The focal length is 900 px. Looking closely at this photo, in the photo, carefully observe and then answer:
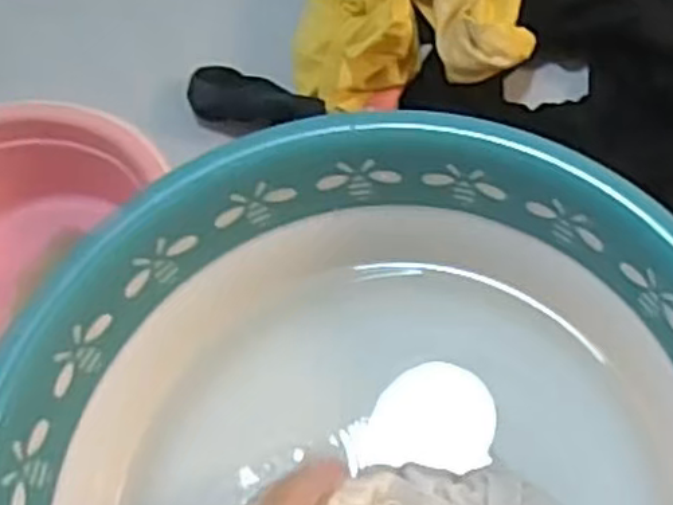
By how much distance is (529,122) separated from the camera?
0.855 metres

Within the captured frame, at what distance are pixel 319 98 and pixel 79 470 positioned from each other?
1.561ft

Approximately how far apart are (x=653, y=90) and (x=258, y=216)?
1.680 feet

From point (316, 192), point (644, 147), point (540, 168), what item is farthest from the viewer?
point (644, 147)

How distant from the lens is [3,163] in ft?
2.829

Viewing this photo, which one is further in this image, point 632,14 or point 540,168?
point 632,14

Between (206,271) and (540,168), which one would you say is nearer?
(540,168)

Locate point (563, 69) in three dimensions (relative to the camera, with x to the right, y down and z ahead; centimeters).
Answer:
(23.1, -18.6, 89.2)

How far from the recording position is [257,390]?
1.779 feet

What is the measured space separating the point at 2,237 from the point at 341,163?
495 mm

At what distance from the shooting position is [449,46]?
2.729 ft

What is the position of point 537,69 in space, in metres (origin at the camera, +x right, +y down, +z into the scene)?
(0.206, -0.188, 0.902)

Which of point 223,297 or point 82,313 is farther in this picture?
point 223,297

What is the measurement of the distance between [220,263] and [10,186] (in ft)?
1.389

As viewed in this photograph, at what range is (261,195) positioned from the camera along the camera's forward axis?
0.487 metres

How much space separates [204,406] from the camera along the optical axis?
21.05 inches

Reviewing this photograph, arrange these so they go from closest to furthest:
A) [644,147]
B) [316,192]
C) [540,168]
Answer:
[540,168] → [316,192] → [644,147]

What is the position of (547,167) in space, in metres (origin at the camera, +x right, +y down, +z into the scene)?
(0.106, -0.043, 0.445)

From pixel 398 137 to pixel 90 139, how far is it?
0.439 meters

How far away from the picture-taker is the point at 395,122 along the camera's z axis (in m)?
0.468

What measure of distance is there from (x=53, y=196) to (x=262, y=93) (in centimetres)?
22.3

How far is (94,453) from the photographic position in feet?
1.697

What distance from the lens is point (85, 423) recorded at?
51.4 centimetres
